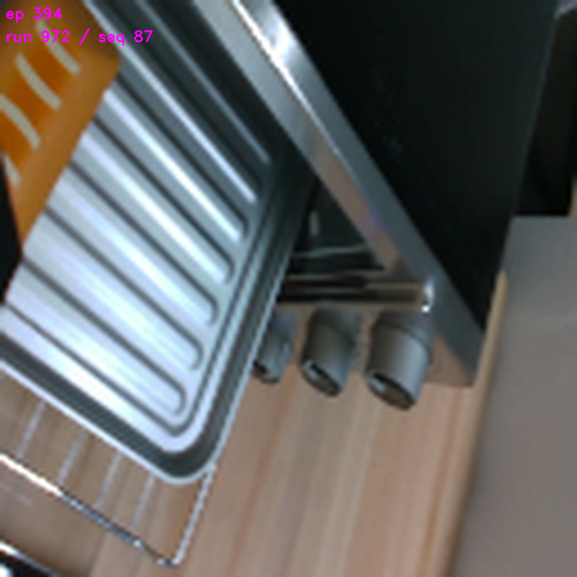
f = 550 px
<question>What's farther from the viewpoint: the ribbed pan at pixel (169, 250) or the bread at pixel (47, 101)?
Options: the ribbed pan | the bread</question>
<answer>the ribbed pan</answer>
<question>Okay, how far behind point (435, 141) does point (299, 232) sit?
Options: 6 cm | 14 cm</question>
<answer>6 cm</answer>
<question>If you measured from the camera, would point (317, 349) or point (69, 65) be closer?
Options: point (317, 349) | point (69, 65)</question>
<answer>point (69, 65)</answer>
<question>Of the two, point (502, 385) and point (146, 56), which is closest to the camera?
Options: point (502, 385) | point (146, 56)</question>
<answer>point (146, 56)</answer>
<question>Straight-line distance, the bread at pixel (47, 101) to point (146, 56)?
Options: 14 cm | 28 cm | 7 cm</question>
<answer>7 cm</answer>
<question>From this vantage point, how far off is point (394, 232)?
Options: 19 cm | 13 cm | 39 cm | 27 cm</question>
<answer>27 cm</answer>
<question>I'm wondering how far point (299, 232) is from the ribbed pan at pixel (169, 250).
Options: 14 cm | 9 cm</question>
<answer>9 cm</answer>
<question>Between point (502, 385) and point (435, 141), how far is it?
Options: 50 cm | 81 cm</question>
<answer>50 cm</answer>
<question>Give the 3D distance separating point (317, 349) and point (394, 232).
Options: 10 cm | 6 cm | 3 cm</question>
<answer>10 cm</answer>
